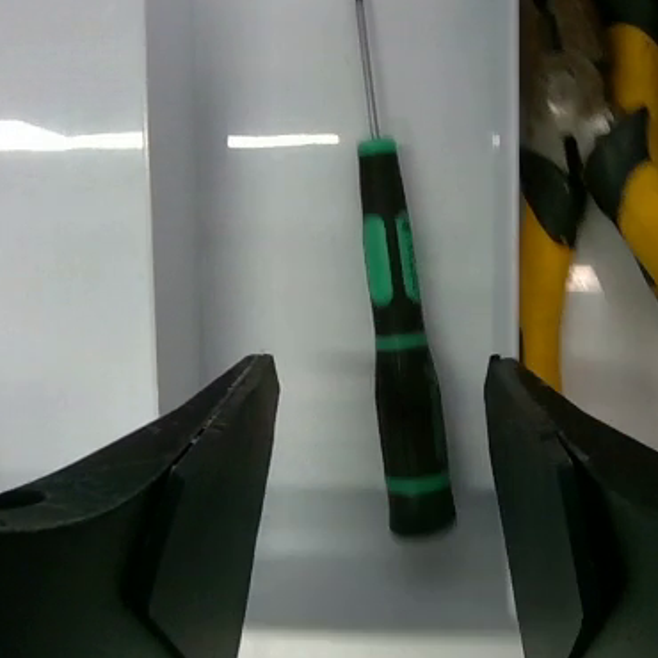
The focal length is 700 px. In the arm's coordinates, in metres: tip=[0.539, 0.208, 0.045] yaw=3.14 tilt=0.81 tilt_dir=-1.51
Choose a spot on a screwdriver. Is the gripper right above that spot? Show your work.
Screwdriver: at (409, 411)
Where the gripper would land: (385, 356)
Error right in the picture ≈ 0.005 m
Error up in the picture ≈ -0.014 m
Picture right, in the arm's axes = (cos(yaw), sin(yaw)) = (cos(3.14), sin(3.14)) = (-1.000, 0.002)
Picture up, in the arm's axes = (-sin(yaw), cos(yaw)) = (-0.002, -1.000)
Move = error right · picture right + error up · picture up = 0.005 · (-1.000, 0.002) + (-0.014) · (-0.002, -1.000) = (-0.005, 0.014) m
Target = tip + move = (0.539, 0.208) + (-0.005, 0.014) = (0.534, 0.222) m
Distance to move = √((-0.005)² + 0.014²) = 0.015 m
Lined up (within 0.02 m)? 0.015 < 0.02, so yes
